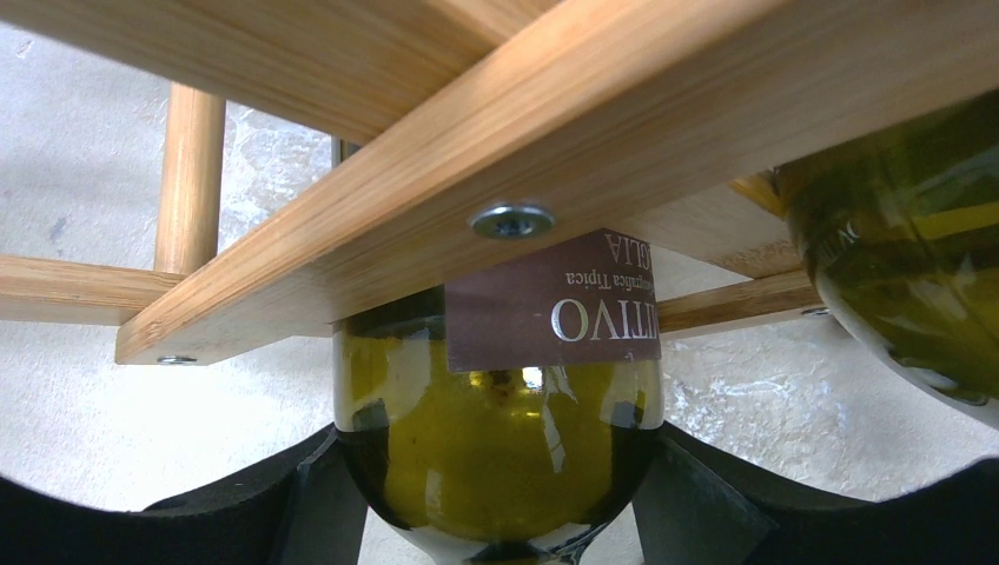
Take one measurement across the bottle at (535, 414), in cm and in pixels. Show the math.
Real span: about 6.3 cm
Endpoints: (353, 477), (659, 372)
Span in pixels = sqrt((659 - 353)^2 + (477 - 372)^2) = 324 px
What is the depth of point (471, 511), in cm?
8.5
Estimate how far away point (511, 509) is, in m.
0.085
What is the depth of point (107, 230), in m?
0.212
